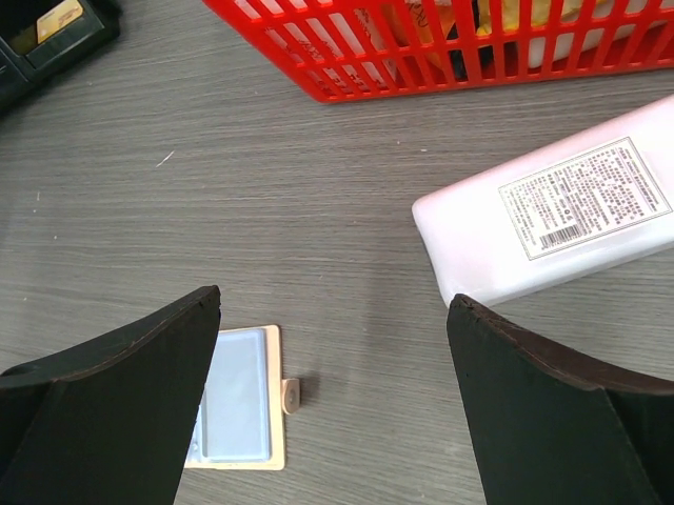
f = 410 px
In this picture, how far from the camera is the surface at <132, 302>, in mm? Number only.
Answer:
380
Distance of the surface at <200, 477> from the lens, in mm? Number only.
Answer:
316
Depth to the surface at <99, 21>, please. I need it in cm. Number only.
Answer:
43.9
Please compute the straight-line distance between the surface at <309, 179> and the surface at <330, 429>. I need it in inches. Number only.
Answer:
7.6
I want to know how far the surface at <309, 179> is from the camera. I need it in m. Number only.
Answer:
0.340
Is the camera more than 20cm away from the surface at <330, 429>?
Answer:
yes
